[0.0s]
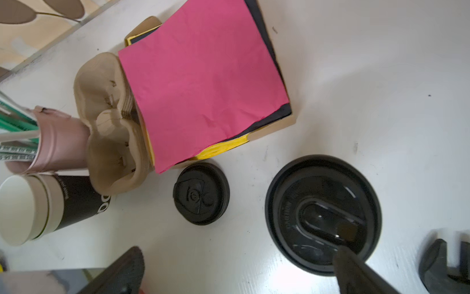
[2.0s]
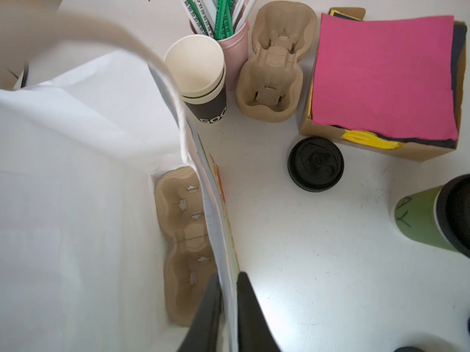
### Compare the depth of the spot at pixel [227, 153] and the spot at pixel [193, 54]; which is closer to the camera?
The spot at pixel [193, 54].

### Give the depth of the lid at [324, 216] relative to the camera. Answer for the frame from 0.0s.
14.6 centimetres.

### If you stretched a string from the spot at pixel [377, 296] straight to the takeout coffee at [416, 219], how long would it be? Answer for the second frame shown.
12.6 centimetres.

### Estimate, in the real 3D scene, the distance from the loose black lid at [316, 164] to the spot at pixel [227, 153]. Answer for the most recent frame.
15.3 centimetres.

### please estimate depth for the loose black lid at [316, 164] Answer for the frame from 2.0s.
32.6 centimetres.

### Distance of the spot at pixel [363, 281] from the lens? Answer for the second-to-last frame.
7.6 centimetres.

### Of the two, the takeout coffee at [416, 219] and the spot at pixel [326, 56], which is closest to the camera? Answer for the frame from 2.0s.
The takeout coffee at [416, 219].

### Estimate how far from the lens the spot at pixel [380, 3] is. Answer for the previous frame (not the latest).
24.6 centimetres.

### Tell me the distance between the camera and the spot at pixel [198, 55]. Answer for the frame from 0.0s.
27.0 centimetres.

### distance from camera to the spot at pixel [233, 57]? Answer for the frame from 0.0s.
25.2 centimetres.

